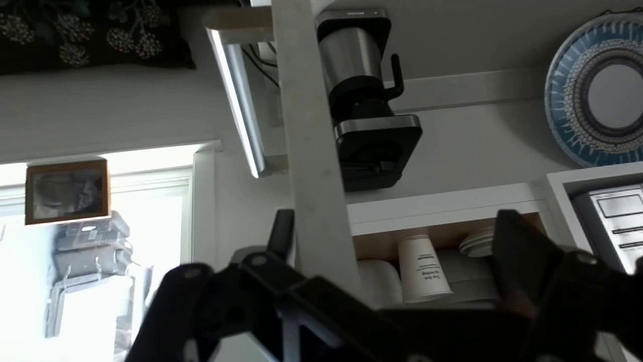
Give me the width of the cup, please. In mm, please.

63 millimeters

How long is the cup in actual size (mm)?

100 millimeters

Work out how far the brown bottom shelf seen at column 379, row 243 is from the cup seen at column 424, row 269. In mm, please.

81 millimeters

